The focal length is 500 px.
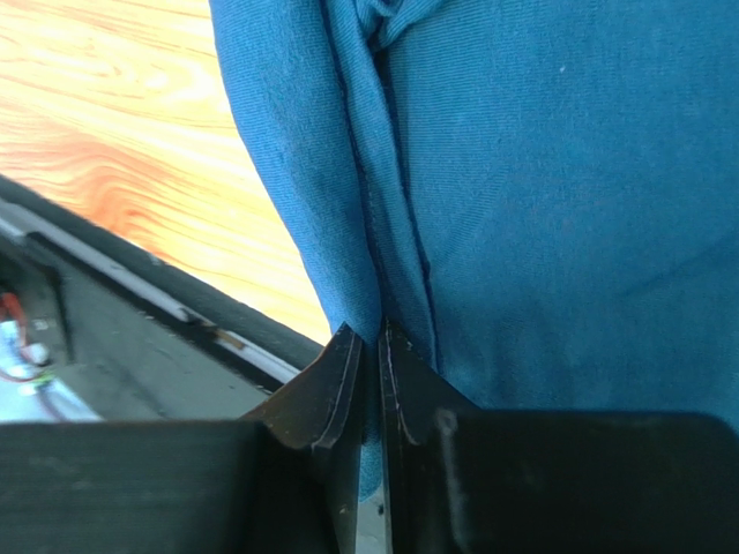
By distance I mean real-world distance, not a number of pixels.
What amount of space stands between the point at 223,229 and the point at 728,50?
16.2 cm

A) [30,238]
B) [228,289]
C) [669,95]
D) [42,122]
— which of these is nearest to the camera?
[669,95]

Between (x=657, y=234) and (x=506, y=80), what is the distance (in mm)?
42

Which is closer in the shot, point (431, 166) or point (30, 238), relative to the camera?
point (431, 166)

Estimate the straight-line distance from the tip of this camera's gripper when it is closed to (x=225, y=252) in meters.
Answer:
0.078

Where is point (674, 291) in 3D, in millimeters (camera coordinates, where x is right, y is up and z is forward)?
(59, -3, 95)

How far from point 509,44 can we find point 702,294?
0.060 metres

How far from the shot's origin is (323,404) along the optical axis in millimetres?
84

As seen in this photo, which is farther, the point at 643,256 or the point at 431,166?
the point at 431,166

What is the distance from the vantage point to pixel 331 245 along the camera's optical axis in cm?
12.5

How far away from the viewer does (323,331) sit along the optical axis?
0.583 ft

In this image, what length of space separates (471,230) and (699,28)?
0.183 ft

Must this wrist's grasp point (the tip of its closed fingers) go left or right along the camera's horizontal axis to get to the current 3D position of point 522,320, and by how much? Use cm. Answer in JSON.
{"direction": "right", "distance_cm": 3.6}

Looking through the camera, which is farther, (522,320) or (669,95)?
(522,320)

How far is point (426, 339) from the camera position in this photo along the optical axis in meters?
0.132

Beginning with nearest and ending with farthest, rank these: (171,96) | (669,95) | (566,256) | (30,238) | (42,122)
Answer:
(669,95) → (566,256) → (171,96) → (42,122) → (30,238)

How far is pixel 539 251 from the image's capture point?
108mm

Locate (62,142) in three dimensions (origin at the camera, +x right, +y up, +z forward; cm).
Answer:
(-15.3, 6.7, 24.8)

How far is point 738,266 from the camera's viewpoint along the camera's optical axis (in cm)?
8.7

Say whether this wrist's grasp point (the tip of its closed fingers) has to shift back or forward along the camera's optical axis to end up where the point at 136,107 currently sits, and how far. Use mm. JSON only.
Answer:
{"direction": "forward", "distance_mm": 48}

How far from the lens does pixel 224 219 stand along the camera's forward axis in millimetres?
189

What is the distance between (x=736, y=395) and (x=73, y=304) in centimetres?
33.0

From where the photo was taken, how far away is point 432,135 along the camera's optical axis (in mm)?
114

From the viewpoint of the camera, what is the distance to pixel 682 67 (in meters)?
0.081

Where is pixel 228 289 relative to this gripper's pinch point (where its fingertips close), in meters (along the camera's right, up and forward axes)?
(-0.058, 0.012, 0.054)

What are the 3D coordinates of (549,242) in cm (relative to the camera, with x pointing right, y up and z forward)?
(3.8, 0.7, 10.6)

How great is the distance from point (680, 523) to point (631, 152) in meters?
0.077
